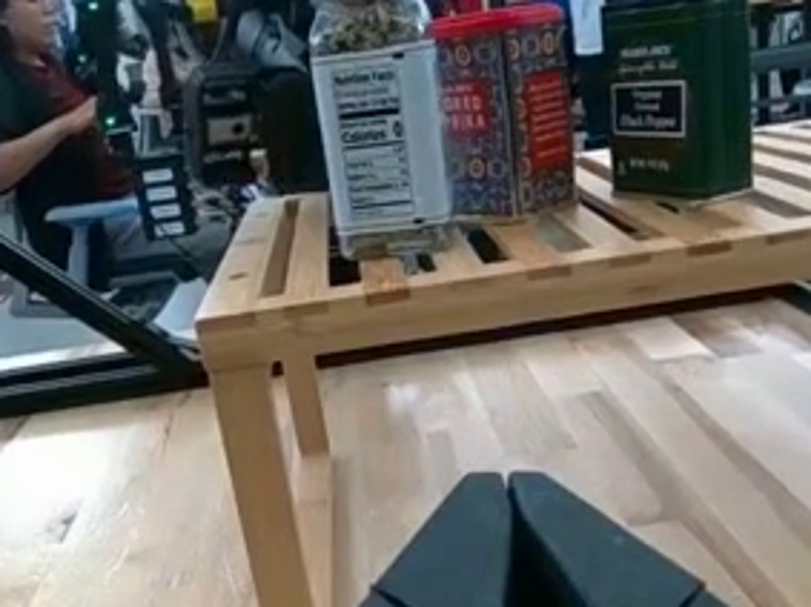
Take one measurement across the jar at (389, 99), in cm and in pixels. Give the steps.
Physical size ≈ 4.4 cm
Edge pixels: (318, 107), (435, 94)
Size in pixels = √((435 - 318)² + (107 - 94)²) = 118 px
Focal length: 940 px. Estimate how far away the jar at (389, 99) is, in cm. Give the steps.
Depth = focal length · physical size / size in pixels = 940 · 4.4 / 118 = 35.1 cm
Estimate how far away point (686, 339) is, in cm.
70.6
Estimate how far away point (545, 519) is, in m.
0.092
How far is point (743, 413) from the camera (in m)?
0.571
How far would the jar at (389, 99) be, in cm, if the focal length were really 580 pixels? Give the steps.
Depth = focal length · physical size / size in pixels = 580 · 4.4 / 118 = 21.6 cm
